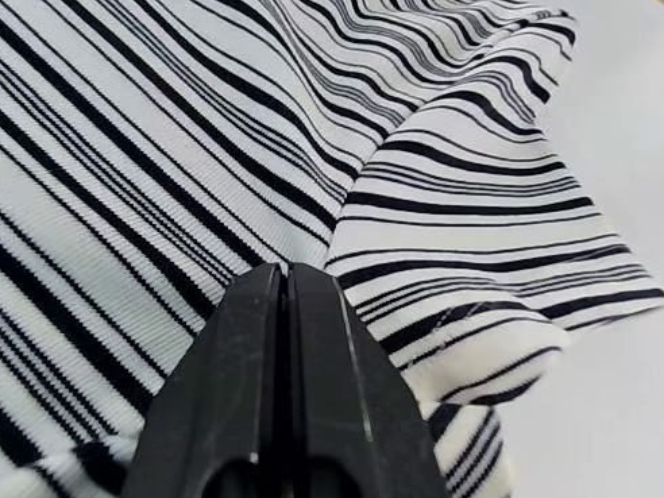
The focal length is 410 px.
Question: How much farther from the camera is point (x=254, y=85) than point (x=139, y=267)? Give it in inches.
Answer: 1.5

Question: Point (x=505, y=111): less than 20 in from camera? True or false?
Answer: true

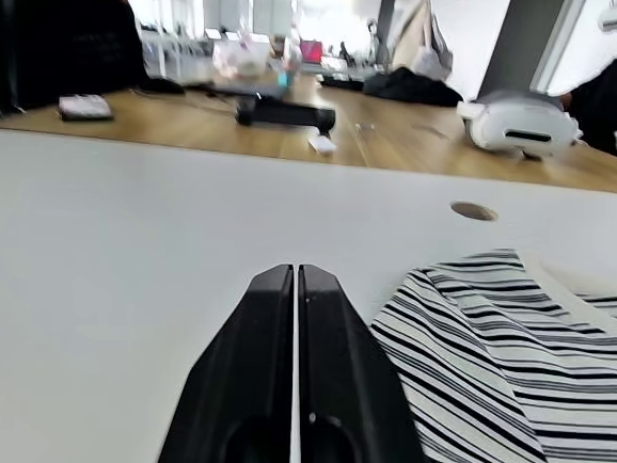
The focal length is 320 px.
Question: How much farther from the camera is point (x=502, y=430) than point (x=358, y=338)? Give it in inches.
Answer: 3.1

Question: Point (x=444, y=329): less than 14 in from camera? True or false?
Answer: true

